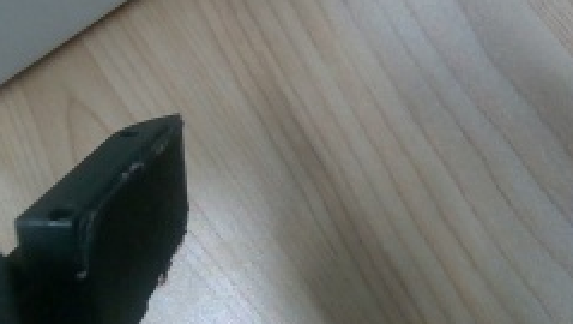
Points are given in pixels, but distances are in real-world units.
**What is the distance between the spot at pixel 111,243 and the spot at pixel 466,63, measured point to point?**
0.111 m

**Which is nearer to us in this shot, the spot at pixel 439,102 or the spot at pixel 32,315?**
the spot at pixel 32,315

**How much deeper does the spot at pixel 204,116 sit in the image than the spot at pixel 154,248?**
0.068 m

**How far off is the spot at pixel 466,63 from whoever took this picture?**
0.145 m

